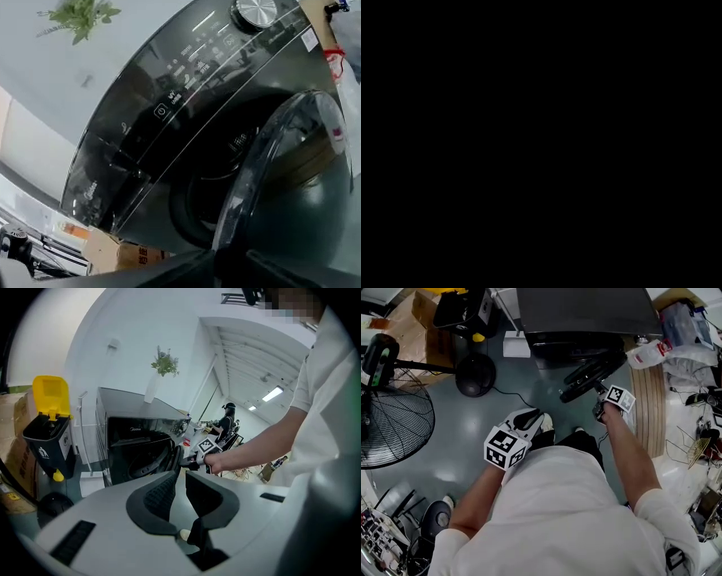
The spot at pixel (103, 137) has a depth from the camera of 229 millimeters.
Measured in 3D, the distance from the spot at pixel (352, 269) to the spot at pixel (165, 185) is 758 millimeters.
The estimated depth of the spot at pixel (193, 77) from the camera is 206 millimeters.
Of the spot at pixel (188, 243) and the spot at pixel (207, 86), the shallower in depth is the spot at pixel (207, 86).
